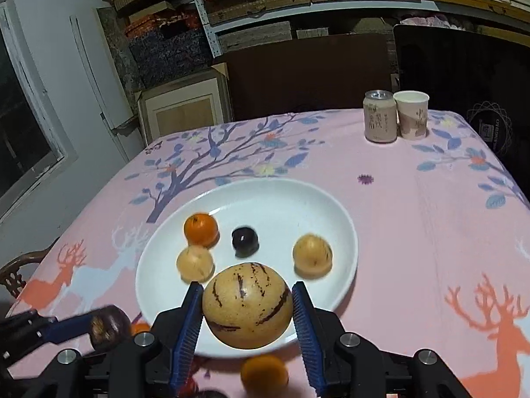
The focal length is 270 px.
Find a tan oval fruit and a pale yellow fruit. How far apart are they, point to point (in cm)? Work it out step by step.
Tan oval fruit: pixel (247, 300), depth ≈ 10.7 cm
Pale yellow fruit: pixel (194, 261), depth ≈ 29.6 cm
Gap across the image ≈ 6.2 cm
Depth gap = 29.6 − 10.7 = 18.9 cm
Distance = √(gap across the image² + depth gap²) = √(6.2² + 18.9²) = 19.9 cm
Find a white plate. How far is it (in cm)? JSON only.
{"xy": [281, 208], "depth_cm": 36.4}
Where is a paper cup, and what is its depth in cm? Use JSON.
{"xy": [412, 104], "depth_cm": 37.9}
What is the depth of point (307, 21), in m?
1.041
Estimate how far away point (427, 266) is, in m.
0.243
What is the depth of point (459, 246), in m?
0.242
